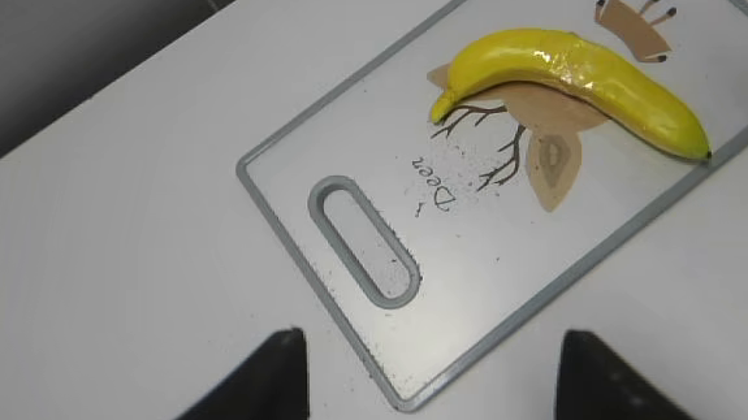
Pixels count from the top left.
**Question:** To point the jaws dead-on at the banana seen at (556,59), how much should they move horizontally and vertically in the gripper's own frame? A rough figure will do.
**Answer:** right 87 millimetres / up 15 millimetres

**Question:** Give the depth of the banana seen at (556,59) relative to the camera. A rough figure will do.
**Answer:** 432 millimetres

